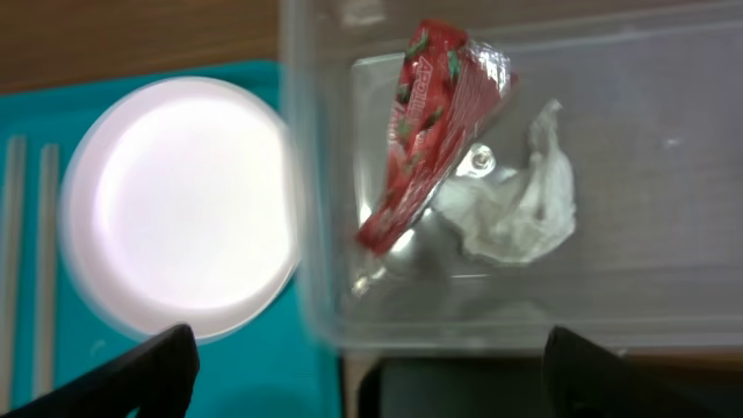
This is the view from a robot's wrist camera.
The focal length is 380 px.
* **the large white plate located at (179, 228) forward distance from tips along the gripper's axis:** 17.6 centimeters
* **offset from gripper axis to the red wrapper located at (455, 81):** 4.8 centimeters right / 4.8 centimeters up
* **Euclidean distance to the chopstick located at (50, 151) from fingertips:** 33.9 centimeters
* **lateral correction for the large white plate located at (179, 228):** 14.2 centimeters left
